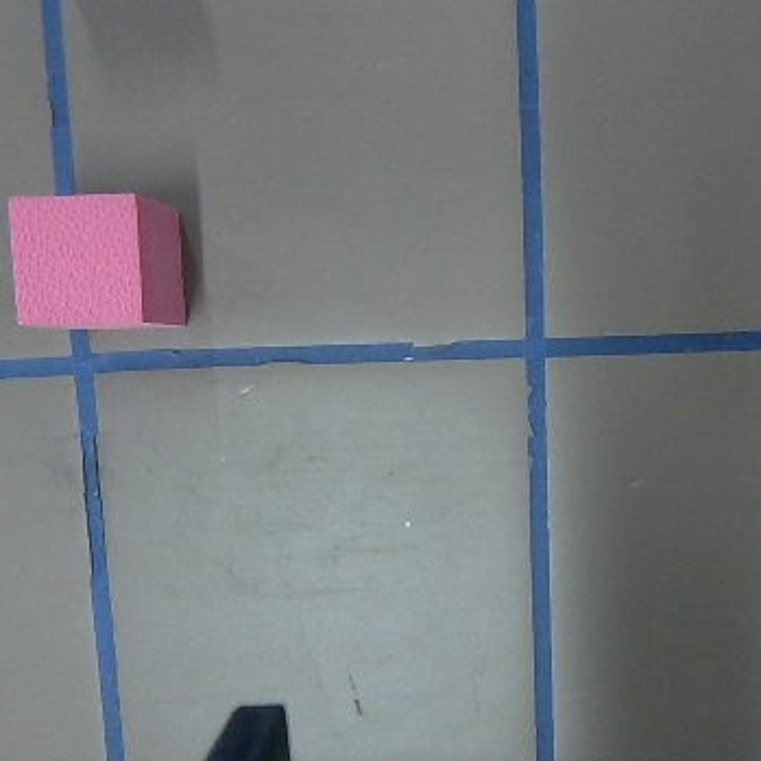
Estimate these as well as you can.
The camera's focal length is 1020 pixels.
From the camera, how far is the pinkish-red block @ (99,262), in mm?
470 mm from the camera.

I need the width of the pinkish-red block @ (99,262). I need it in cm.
Close to 7.5 cm.

